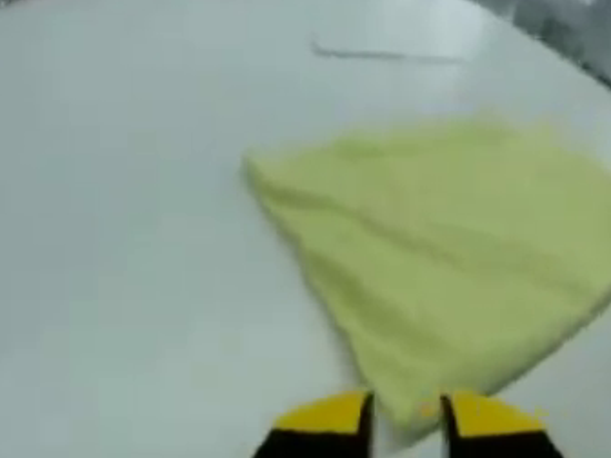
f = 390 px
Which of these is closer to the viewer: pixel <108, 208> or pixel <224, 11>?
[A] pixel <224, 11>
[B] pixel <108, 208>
B
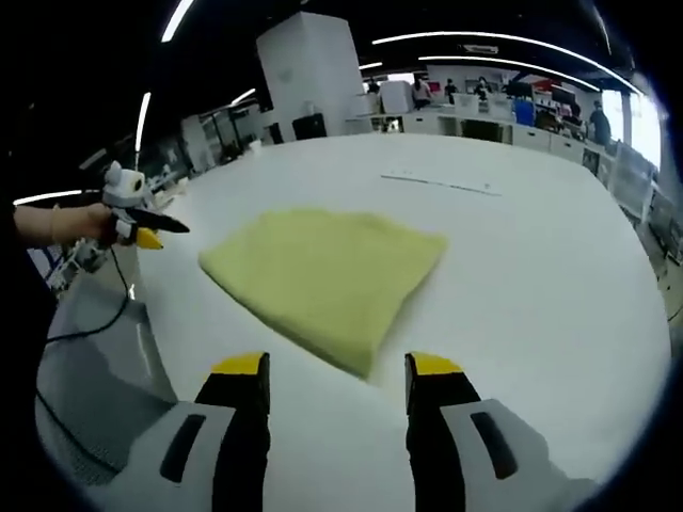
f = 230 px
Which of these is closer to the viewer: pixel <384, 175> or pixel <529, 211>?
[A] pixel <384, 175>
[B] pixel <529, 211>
B
